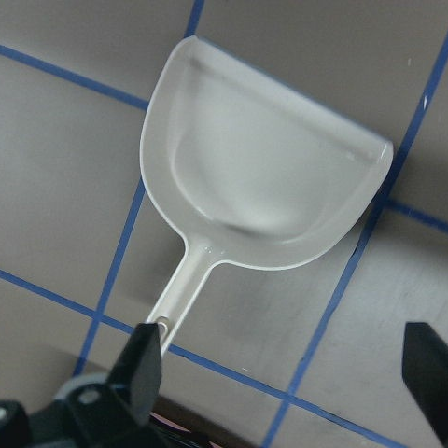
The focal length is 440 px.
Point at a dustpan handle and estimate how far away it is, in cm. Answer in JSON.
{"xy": [175, 301], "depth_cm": 39.6}
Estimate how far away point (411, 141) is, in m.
0.428
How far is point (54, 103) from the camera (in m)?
0.461
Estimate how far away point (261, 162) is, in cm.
44.4
